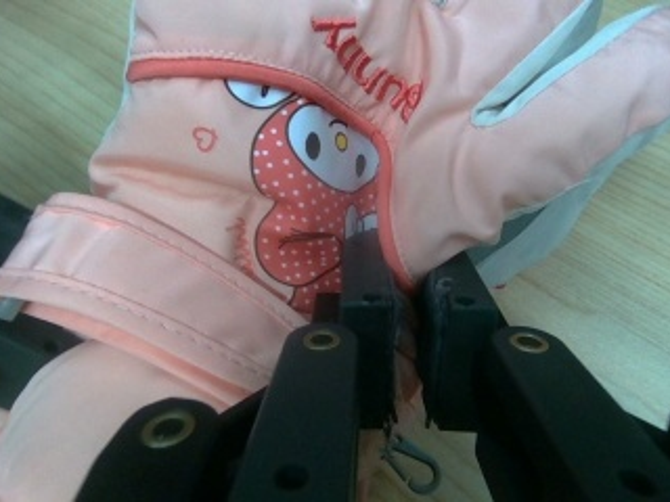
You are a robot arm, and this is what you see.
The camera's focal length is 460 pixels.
Could you estimate how far the spot at pixel (99, 111) is from the camera (cm)?
Answer: 17.9 centimeters
Need to know the nearer one: the spot at pixel (591, 339) or the spot at pixel (277, 304).
Answer: the spot at pixel (277, 304)
Camera distance of the spot at pixel (340, 42) (cm)?
Answer: 8.5 centimeters
